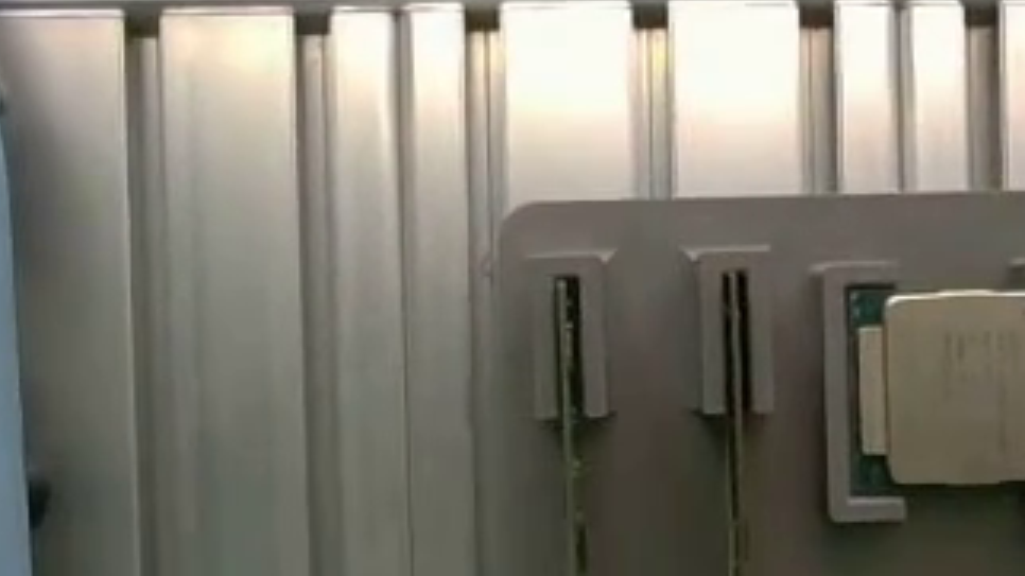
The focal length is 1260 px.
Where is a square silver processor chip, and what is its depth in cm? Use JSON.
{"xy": [969, 348], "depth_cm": 28.1}
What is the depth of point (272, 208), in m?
0.296
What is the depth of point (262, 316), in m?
0.297
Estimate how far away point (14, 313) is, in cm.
26.5
